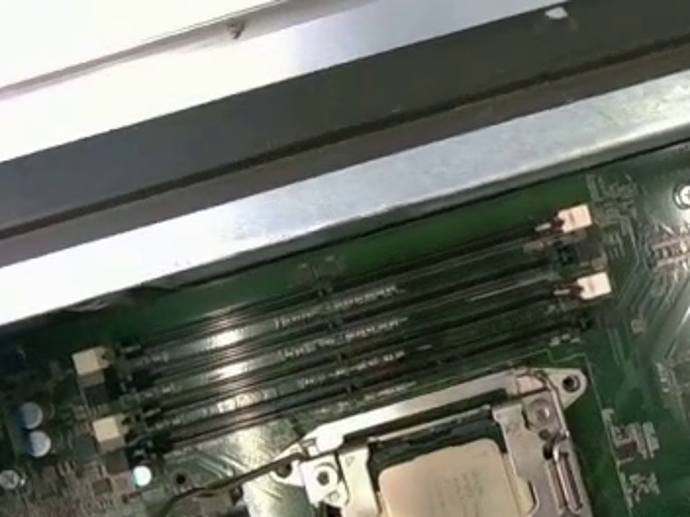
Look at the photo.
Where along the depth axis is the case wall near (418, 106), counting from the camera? around 9.5 centimetres
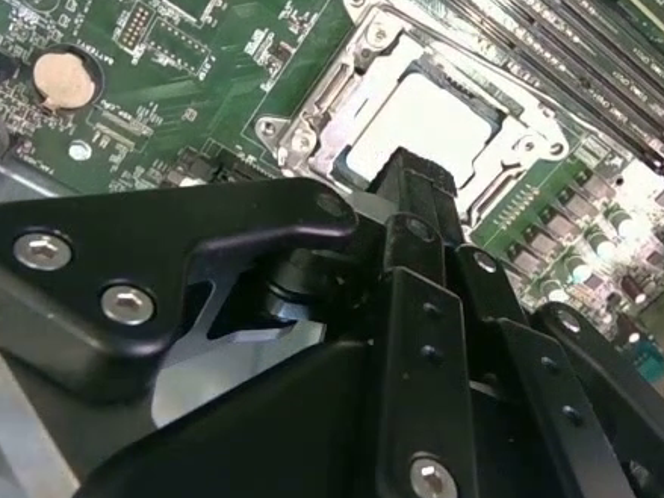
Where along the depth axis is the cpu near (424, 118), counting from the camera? around 21.3 centimetres
